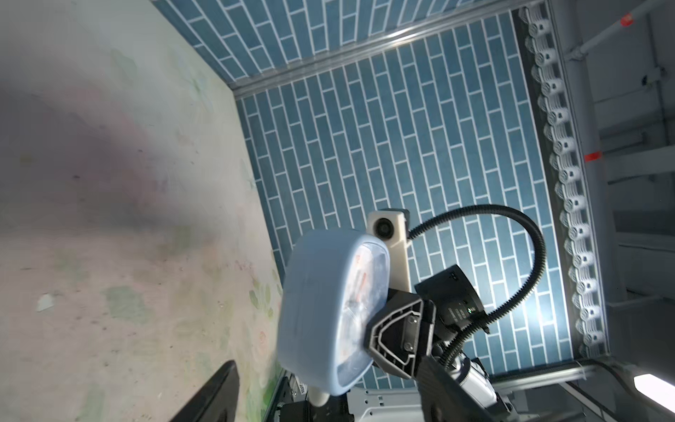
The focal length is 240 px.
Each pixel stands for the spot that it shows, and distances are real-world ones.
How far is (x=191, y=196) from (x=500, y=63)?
87.0 cm

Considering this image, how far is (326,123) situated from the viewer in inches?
29.63

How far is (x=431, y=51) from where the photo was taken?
2.408 ft

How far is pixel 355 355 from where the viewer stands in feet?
0.516

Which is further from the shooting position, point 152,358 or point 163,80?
point 163,80

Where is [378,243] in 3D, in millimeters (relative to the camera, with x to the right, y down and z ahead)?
(29, 22, 167)

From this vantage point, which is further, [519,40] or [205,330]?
[519,40]

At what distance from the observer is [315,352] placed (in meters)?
0.126

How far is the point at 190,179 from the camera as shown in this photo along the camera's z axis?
1.262 feet

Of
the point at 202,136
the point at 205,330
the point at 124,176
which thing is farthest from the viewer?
the point at 202,136

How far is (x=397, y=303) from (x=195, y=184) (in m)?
0.369

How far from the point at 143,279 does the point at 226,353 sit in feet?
0.604

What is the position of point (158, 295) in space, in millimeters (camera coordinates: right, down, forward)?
(-209, 92, 264)

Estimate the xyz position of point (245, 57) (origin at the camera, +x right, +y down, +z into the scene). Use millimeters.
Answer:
(-249, -383, 652)

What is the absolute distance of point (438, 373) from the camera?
8.5 centimetres

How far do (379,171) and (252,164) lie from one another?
408 millimetres

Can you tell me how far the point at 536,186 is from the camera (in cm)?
72.5

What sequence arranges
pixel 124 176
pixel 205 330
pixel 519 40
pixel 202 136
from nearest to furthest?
1. pixel 124 176
2. pixel 205 330
3. pixel 202 136
4. pixel 519 40

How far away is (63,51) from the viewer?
0.234 m

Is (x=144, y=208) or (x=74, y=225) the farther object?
(x=144, y=208)

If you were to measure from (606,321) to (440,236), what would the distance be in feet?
1.750

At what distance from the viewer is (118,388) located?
0.195 meters

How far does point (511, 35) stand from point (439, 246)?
0.595 metres
